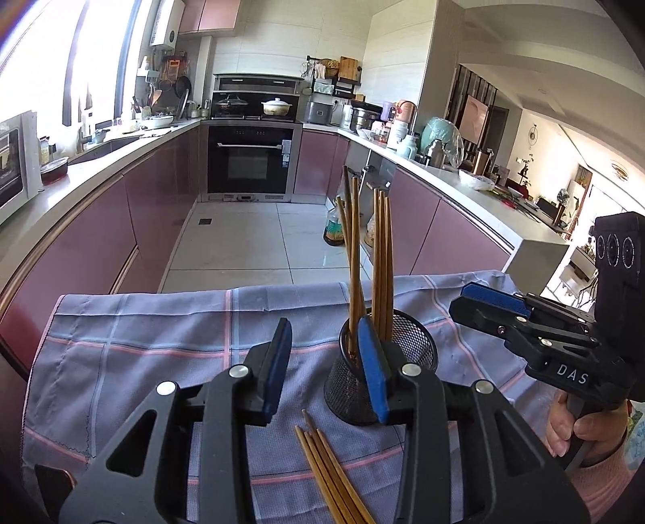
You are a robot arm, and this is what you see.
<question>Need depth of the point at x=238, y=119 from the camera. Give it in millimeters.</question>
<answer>1797</answer>
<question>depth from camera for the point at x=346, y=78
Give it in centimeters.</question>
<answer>217.1</answer>
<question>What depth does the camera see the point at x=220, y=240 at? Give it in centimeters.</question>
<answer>171.3</answer>
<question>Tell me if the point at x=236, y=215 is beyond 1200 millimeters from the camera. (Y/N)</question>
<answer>Y</answer>
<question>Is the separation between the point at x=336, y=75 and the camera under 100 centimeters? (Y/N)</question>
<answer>N</answer>
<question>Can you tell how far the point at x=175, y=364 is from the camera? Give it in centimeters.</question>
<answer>22.3</answer>
